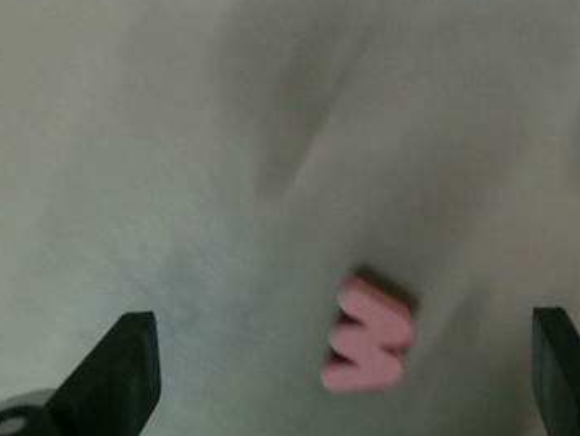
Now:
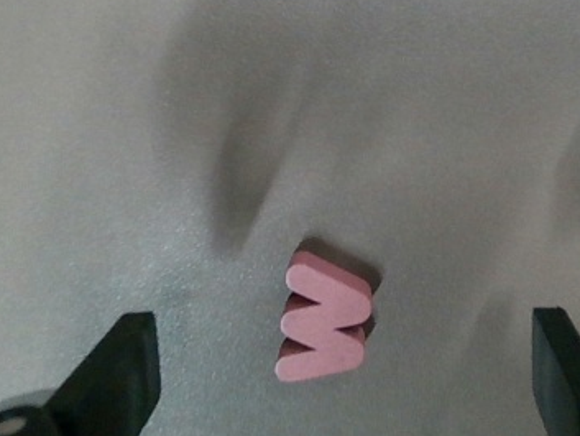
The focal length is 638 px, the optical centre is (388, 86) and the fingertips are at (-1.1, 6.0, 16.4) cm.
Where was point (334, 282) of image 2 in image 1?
[380, 306]
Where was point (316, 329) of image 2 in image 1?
[360, 347]
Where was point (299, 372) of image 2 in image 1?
[342, 383]
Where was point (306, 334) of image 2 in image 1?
[351, 350]
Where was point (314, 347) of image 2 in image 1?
[358, 362]
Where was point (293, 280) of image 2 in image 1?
[345, 301]
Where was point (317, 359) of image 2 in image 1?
[360, 373]
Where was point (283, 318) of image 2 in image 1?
[331, 331]
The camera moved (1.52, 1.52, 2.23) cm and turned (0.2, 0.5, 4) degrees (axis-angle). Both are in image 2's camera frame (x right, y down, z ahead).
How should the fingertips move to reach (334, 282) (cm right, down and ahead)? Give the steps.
Match in image 1: (380, 306)
Lens distortion: small
Corrected for the turn = (380, 306) rotated by (-0.2, -0.5, -4) degrees = (390, 309)
Parallax in x = 390 − 334 = 56 px
Pixels from centre = 390 − 388 = 2 px
Depth = (focal length × move right − pixels from centre × move ahead) ÷ parallax = (638 × 1.52 − 2 × 2.23) ÷ 56 = (969.76 − 4.46) ÷ 56 = 965.3 ÷ 56 = 17.2 cm
Right of the camera = (x − centre x) × depth ÷ focal length = (334 − 388) × 17.2 ÷ 638 = -1.5 cm
Down from the camera = (y − centre y) × depth ÷ focal length = (282 − 86) × 17.2 ÷ 638 = 5.3 cm
Offset = (right, down, depth) − fingertips = (-1.5, 5.3, 17.2) − (-1.1, 6.0, 16.4) = (-0.4, -0.7, 0.8) cm
Between the fingers? maybe
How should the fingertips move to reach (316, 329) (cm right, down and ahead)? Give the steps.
Match in image 1: (360, 347)
Lens distortion: small
Corrected for the turn = (360, 347) rotated by (-0.2, -0.5, -4) degrees = (373, 351)
Parallax in x = 373 − 316 = 57 px
Pixels from centre = 373 − 388 = -15 px
Depth = (focal length × move right − pixels from centre × move ahead) ÷ parallax = (638 × 1.52 − (-15) × 2.23) ÷ 57 = (969.76 − (-33.45)) ÷ 57 = 1003.21 ÷ 57 = 17.6 cm
Right of the camera = (x − centre x) × depth ÷ focal length = (316 − 388) × 17.6 ÷ 638 = -2.0 cm
Down from the camera = (y − centre y) × depth ÷ focal length = (329 − 86) × 17.6 ÷ 638 = 6.7 cm
Offset = (right, down, depth) − fingertips = (-2.0, 6.7, 17.6) − (-1.1, 6.0, 16.4) = (-0.9, 0.7, 1.2) cm
Between the fingers? maybe
